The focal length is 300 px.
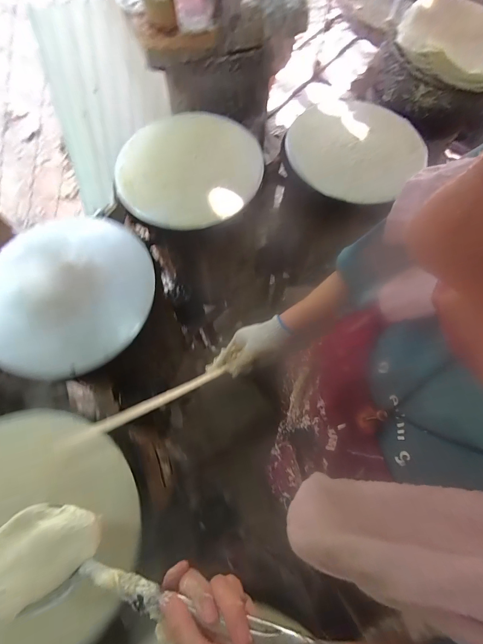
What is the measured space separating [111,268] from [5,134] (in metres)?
2.180

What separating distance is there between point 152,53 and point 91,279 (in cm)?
62.0

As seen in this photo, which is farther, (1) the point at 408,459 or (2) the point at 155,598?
(2) the point at 155,598

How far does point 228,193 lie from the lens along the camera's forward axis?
0.776 metres

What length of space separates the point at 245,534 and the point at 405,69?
143.5 cm

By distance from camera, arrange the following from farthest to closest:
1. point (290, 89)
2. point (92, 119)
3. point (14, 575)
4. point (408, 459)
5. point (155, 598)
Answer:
1. point (290, 89)
2. point (92, 119)
3. point (14, 575)
4. point (155, 598)
5. point (408, 459)

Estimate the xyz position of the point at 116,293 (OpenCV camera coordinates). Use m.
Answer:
(-0.285, -0.065, 0.702)

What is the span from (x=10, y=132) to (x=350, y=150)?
7.700ft

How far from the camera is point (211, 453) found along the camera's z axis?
1.293 m

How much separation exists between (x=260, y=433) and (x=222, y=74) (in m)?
1.314

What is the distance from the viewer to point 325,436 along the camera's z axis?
391 mm

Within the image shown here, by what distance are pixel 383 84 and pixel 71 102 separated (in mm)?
1091

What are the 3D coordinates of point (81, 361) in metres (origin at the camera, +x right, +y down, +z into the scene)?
(-0.322, 0.079, 0.617)

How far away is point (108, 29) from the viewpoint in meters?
0.953

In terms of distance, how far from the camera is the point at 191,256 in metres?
1.020

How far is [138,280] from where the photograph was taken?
0.712 metres

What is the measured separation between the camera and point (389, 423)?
0.840 feet

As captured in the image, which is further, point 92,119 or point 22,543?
point 92,119

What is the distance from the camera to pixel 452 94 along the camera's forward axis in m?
0.940

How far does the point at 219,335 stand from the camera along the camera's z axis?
4.826ft

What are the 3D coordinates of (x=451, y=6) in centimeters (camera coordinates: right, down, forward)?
(66.7, -100.1, 97.8)

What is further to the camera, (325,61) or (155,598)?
(325,61)

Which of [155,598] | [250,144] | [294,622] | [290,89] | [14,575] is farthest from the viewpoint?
[290,89]
